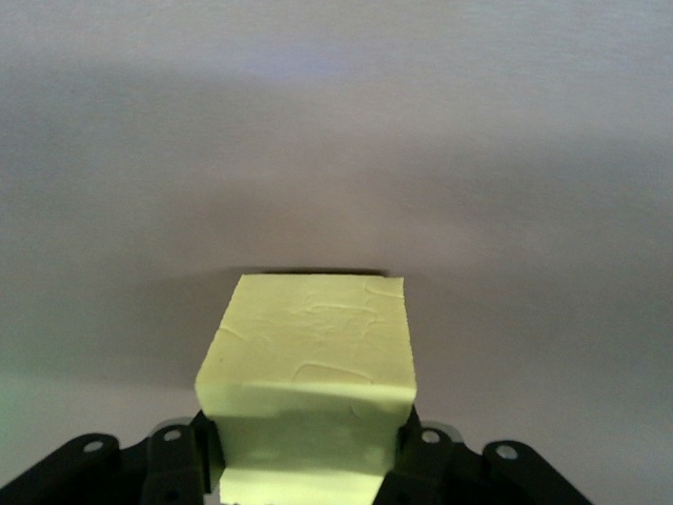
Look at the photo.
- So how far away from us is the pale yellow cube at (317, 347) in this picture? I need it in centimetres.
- approximately 12.5 cm
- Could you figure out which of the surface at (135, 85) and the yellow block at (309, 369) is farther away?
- the surface at (135, 85)
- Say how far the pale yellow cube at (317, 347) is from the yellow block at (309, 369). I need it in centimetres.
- approximately 0.9 cm
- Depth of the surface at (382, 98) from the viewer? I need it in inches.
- approximately 5.5 in
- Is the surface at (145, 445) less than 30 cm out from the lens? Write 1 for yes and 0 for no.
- 1
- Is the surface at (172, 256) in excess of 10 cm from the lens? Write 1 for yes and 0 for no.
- 1
